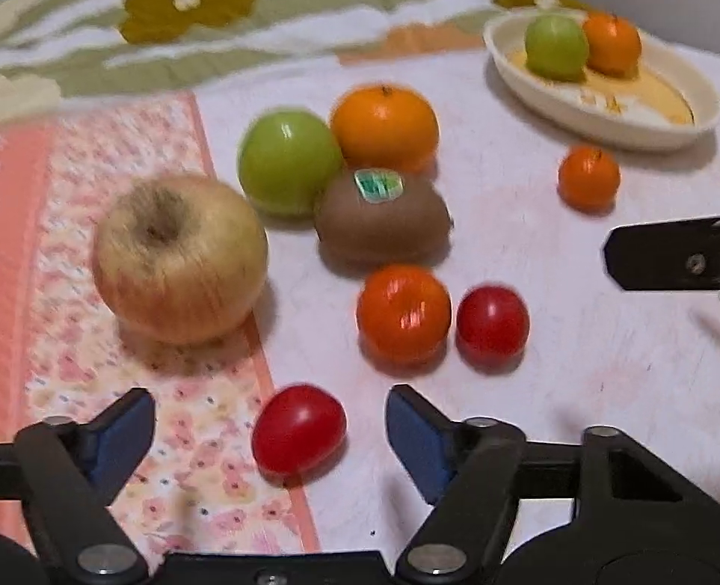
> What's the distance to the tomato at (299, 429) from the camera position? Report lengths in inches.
7.3 in
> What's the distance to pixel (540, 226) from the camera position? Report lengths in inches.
11.5 in
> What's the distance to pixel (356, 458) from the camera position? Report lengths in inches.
8.0 in
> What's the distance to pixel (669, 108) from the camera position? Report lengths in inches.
15.1 in
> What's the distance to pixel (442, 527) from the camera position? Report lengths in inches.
2.9 in
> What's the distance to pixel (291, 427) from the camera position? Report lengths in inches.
7.3 in
